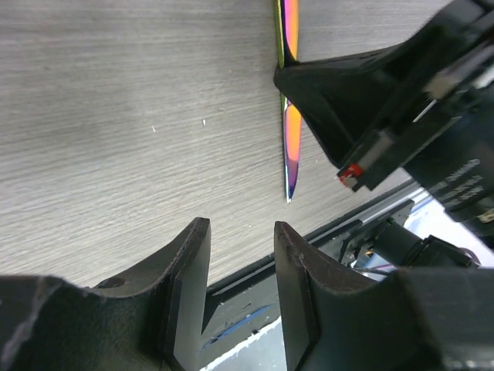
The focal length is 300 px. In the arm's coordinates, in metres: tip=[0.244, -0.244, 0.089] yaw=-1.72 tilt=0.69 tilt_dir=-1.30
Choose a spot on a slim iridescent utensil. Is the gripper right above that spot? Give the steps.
Slim iridescent utensil: at (289, 38)
Where the gripper would land: (170, 161)
Error right in the picture ≈ 0.095 m
Error up in the picture ≈ 0.066 m
Picture right, in the arm's axes = (cos(yaw), sin(yaw)) = (cos(-1.72), sin(-1.72)) = (-0.149, -0.989)
Picture up, in the arm's axes = (-sin(yaw), cos(yaw)) = (0.989, -0.149)
Move = error right × picture right + error up × picture up = 0.095 × (-0.149, -0.989) + 0.066 × (0.989, -0.149) = (0.051, -0.104) m
Target = tip + move = (0.244, -0.244) + (0.051, -0.104) = (0.295, -0.348) m
Distance to move = √(0.051² + (-0.104)²) = 0.116 m
Lined up (within 0.02 m)? 0.116 ≥ 0.02, so no
